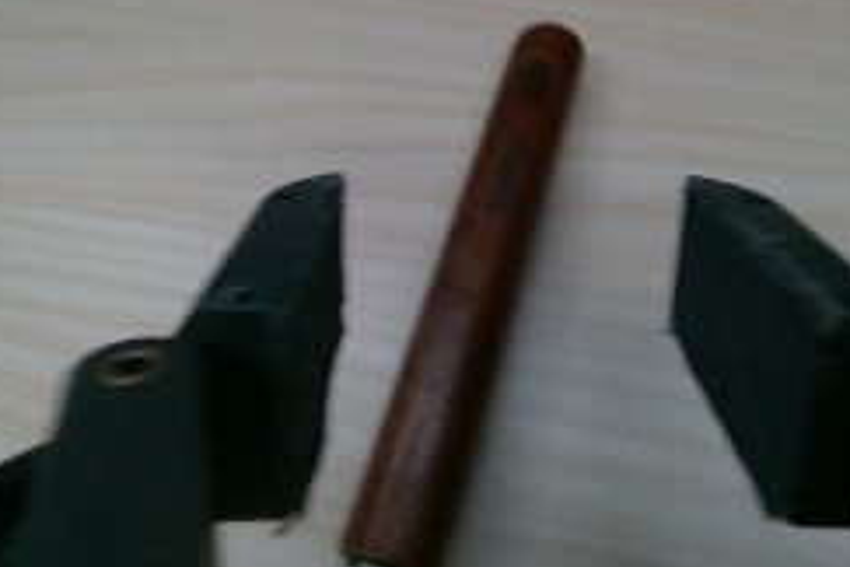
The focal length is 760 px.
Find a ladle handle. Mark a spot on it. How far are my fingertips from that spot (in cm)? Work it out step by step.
Where the fingertips would meet: pixel (495, 233), depth ~ 11.2 cm
Ladle handle: pixel (477, 281), depth ~ 14.3 cm
Ahead = object depth - fingertip depth = 14.3 - 11.2 = 3.1 cm
Right of the fingertips ~ -0.1 cm
Down from the fingertips ~ 1.1 cm
Straight-line distance = sqrt(ahead**2 + right**2 + down**2) = sqrt(3.1**2 + (-0.1)**2 + 1.1**2) = 3.3 cm
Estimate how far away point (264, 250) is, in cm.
8.3
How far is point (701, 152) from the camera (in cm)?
17.6
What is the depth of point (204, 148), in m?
0.188
